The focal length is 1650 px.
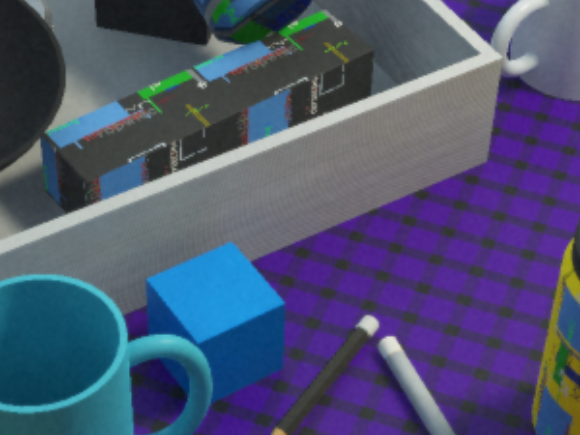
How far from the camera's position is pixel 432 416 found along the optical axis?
78.1cm

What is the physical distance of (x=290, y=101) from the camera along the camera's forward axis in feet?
2.964

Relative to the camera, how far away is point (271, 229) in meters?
0.856

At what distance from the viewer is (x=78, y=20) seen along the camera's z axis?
1000mm

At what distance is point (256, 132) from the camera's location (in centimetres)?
90.1

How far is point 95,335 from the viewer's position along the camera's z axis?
71.2 centimetres

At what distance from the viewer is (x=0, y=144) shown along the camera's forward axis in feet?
2.879

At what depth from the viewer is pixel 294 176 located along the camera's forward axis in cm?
84.0

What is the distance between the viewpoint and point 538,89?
3.181 ft
